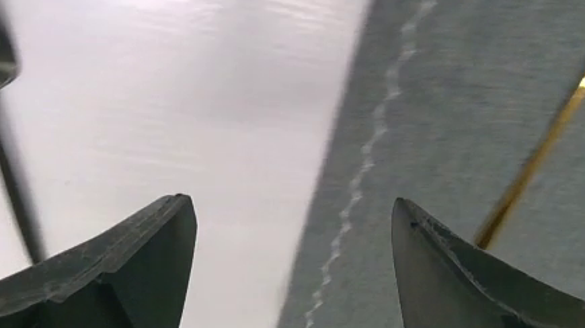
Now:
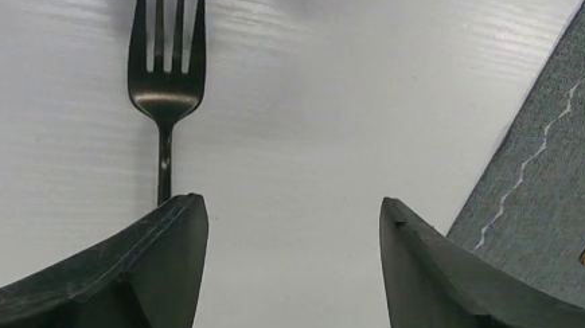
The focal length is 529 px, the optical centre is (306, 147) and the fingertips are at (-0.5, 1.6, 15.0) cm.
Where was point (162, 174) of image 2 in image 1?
out of view
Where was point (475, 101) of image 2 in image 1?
[288, 80]
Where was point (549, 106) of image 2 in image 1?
[371, 88]
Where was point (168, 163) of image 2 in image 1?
out of view
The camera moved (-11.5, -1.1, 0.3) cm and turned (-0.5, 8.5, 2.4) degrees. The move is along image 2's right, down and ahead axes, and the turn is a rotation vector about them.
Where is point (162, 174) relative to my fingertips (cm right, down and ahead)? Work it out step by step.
Same point in image 1: out of view, so can't triangulate
Estimated depth ≈ 20.5 cm
Right of the camera = (x − centre x) × depth ÷ focal length = (162 − 306) × 20.5 ÷ 529 = -5.6 cm
Down from the camera = (y − centre y) × depth ÷ focal length = (174 − 147) × 20.5 ÷ 529 = 1.0 cm
From the fingertips = (right, down, depth) − fingertips = (-5.6, 1.0, 20.5) − (-0.5, 1.6, 15.0) = (-5.1, -0.6, 5.5) cm
Between the fingers? no
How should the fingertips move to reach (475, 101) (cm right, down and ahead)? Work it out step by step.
Same point in image 1: (288, 80)
Lens distortion: small
Without the rotation = (288, 80) rotated by (0.5, -8.5, -2.4) degrees = (205, 77)
Disparity in x = 205 − 475 = -270 px
Pixels from centre = 205 − 306 = -101 px
Depth = (focal length × move right − pixels from centre × move ahead) ÷ disparity = (529 × (-11.5) − (-101) × 0.3) ÷ (-270) = (-6083.5 − (-30.3)) ÷ (-270) = -6053.2 ÷ (-270) = 22.4 cm
Right of the camera = (x − centre x) × depth ÷ focal length = (475 − 306) × 22.4 ÷ 529 = 7.2 cm
Down from the camera = (y − centre y) × depth ÷ focal length = (101 − 147) × 22.4 ÷ 529 = -1.9 cm
From the fingertips = (right, down, depth) − fingertips = (7.2, -1.9, 22.4) − (-0.5, 1.6, 15.0) = (7.7, -3.5, 7.4) cm
Between the fingers? no
